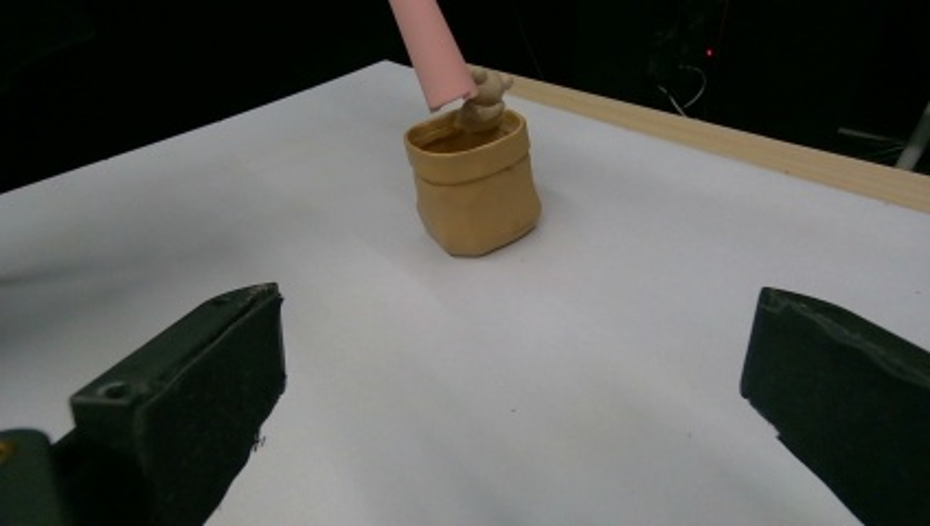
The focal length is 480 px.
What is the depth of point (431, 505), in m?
0.20
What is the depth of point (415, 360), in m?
0.26
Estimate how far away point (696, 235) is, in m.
0.31
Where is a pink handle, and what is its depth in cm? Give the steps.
Pixel: (437, 60)
Endpoints: (410, 56), (453, 39)
Size in pixels = √((453 - 410)² + (56 - 39)²) = 46 px
True size ≈ 2.5 cm
Distance = focal length × true size / size in pixels = 480 × 2.5 / 46 = 26.1 cm
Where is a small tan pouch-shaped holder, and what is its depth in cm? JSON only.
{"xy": [479, 207], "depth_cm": 29.5}
